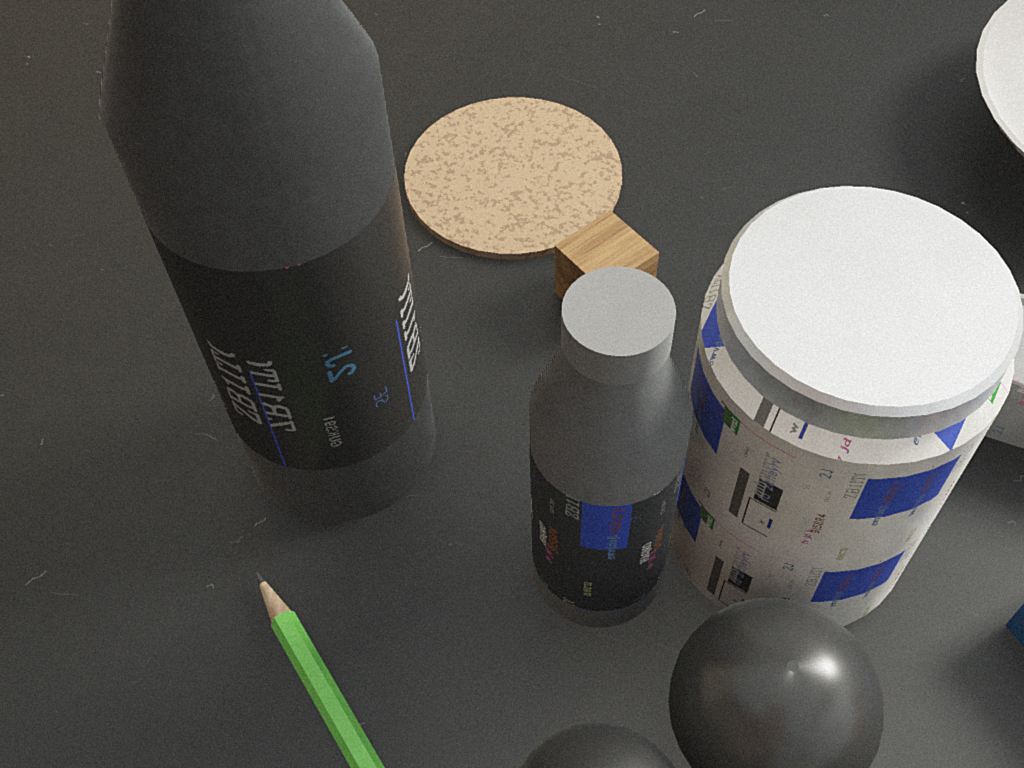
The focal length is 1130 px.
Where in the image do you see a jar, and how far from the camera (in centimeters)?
(838, 395), 29.3 centimeters

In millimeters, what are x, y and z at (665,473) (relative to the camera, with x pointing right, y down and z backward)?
(45, 26, -330)

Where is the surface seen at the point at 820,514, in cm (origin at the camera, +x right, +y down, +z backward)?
(9.0, 3.8, -33.0)

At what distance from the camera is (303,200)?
29.8 centimetres

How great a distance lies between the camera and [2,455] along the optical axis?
46.0 centimetres

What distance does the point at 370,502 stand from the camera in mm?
432

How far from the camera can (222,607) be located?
419 mm

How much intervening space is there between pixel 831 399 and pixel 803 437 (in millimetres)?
18

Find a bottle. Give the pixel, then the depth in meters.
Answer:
(607, 449), 0.315 meters

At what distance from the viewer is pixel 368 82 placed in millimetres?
299

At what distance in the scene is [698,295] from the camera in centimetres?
49.7

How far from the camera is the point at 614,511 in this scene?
13.27 inches

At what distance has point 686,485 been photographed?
38.1 centimetres

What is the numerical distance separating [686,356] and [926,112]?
197 mm

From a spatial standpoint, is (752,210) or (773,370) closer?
(773,370)

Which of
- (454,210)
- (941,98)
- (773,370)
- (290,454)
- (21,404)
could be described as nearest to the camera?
(773,370)

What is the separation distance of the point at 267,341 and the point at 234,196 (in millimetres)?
62

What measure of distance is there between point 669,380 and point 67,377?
287mm

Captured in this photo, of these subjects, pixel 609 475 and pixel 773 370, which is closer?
pixel 773 370
